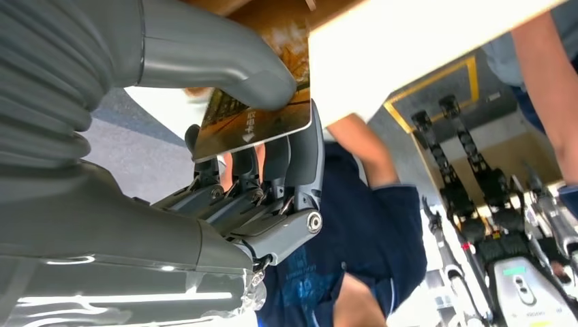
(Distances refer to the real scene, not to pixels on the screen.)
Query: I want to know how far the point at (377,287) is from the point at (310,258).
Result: about 167 millimeters
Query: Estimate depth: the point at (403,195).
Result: about 762 millimeters
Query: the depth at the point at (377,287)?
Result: about 673 millimeters
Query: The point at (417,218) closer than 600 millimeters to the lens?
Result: no
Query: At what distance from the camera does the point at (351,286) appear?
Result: about 678 millimeters
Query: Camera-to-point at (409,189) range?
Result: about 770 millimeters
